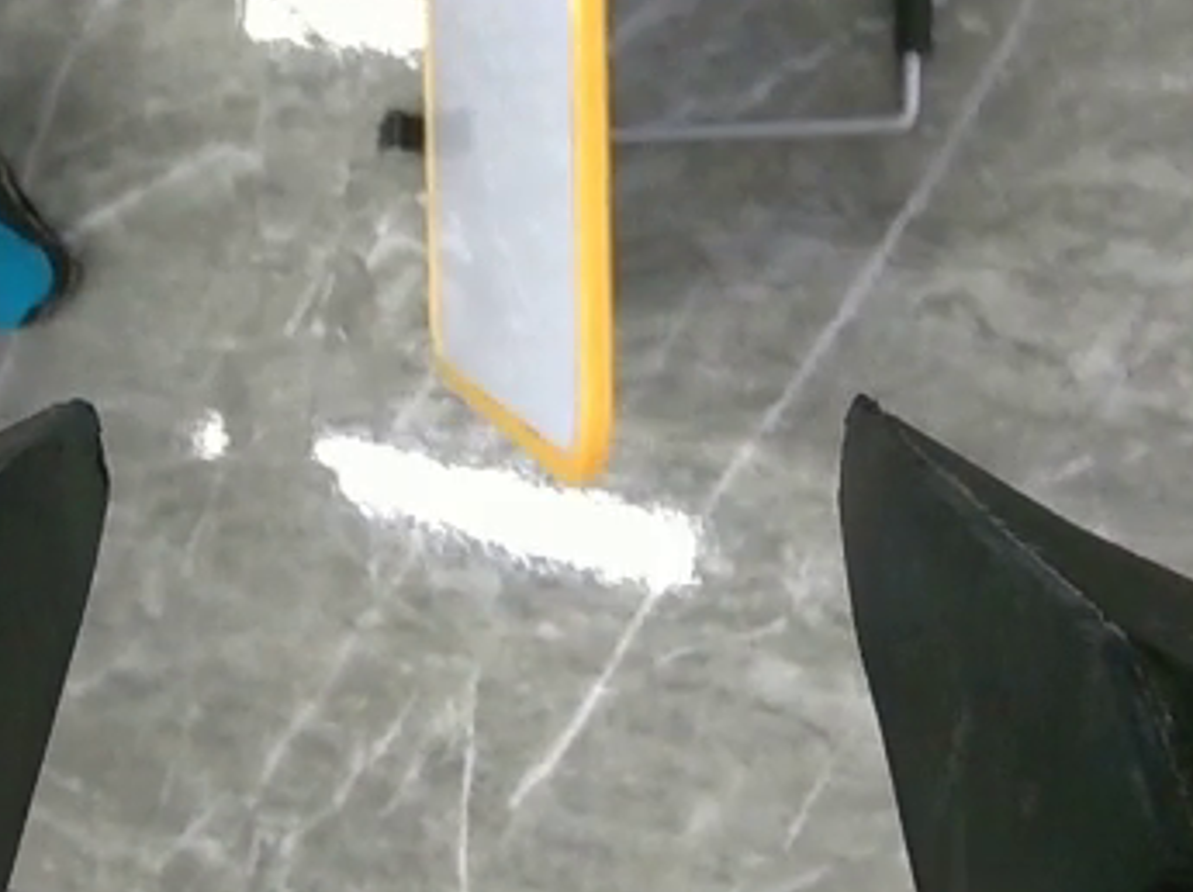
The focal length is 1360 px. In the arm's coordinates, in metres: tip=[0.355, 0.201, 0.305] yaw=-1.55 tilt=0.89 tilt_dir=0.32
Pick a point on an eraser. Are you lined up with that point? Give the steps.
Eraser: pixel (5, 240)
Spot straight below the gripper: (834, 300)
Error right in the image ≈ -0.297 m
Error up in the image ≈ 0.019 m
Image right, in the arm's axes = (cos(yaw), sin(yaw)) = (cos(-1.55), sin(-1.55)) = (0.021, -1.000)
Image up, in the arm's axes = (-sin(yaw), cos(yaw)) = (1.000, 0.021)
Move = error right · image right + error up · image up = -0.297 · (0.021, -1.000) + 0.019 · (1.000, 0.021) = (0.013, 0.297) m
Target = tip + move = (0.355, 0.201) + (0.013, 0.297) = (0.368, 0.498) m
Distance to move = √(0.013² + 0.297²) = 0.297 m
Lined up (within 0.02 m)? 0.297 ≥ 0.02, so no
